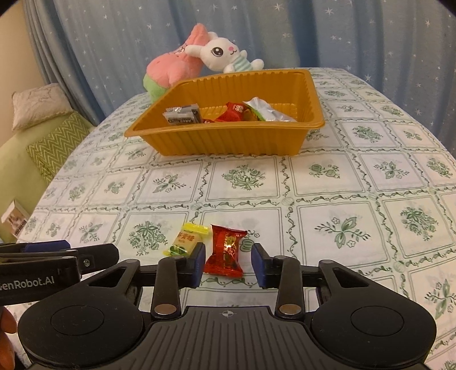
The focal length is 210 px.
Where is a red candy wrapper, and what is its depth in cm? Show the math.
Pixel: (222, 262)
Edges: (222, 275), (231, 229)
Apparent span = √((231 − 222)² + (275 − 229)²) = 47 px
Actual span ≈ 4.1 cm
Depth = focal length × actual span / apparent span = 210 × 4.1 / 47 = 18.3 cm
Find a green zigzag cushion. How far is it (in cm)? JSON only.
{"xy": [50, 153], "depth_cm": 84.8}
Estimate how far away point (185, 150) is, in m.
0.30
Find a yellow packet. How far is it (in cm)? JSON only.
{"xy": [192, 234], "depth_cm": 19.9}
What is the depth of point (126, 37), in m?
0.70
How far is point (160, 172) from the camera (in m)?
0.30
